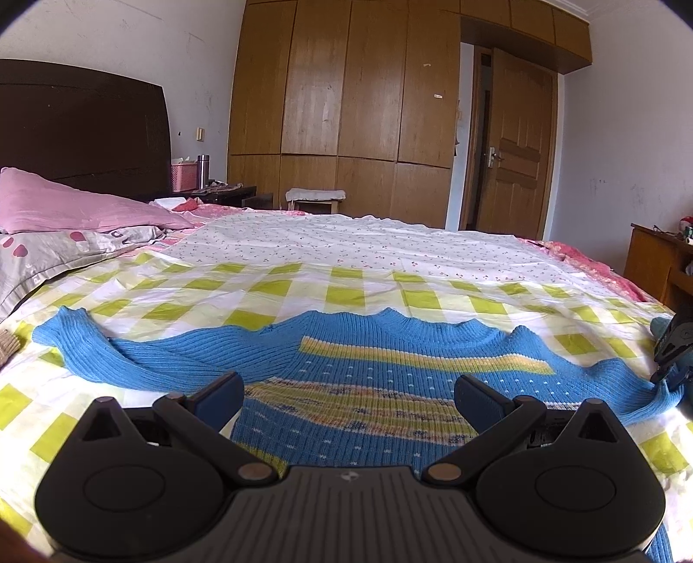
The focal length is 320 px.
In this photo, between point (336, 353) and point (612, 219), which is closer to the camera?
point (336, 353)

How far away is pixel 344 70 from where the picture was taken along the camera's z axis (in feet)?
6.188

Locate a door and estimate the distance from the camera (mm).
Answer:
(516, 147), 2373 mm

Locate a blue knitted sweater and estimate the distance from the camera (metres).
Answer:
(355, 368), 0.299 metres

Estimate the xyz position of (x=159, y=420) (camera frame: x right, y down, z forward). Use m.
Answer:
(-0.056, 0.035, 0.078)

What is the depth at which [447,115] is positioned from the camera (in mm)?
1986

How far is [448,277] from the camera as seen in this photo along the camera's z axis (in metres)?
0.627

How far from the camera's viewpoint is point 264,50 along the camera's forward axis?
6.035ft

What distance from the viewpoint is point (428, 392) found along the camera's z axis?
0.277 meters

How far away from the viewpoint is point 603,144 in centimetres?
177.8

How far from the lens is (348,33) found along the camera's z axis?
175.8 cm

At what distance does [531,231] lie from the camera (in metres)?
2.751

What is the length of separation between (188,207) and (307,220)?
532mm

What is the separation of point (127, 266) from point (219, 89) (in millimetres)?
1960

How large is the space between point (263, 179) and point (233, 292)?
2.072 metres

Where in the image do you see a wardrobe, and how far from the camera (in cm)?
[347, 87], 193.8 cm

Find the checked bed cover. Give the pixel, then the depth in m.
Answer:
(208, 286), 0.467 m

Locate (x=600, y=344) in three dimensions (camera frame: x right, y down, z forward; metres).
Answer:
(0.376, 0.068, 0.372)

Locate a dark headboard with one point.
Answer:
(87, 130)

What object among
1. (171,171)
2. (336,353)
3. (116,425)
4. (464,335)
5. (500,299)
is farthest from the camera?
(171,171)

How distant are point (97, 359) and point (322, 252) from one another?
1.819 ft

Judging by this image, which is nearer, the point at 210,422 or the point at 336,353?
the point at 210,422
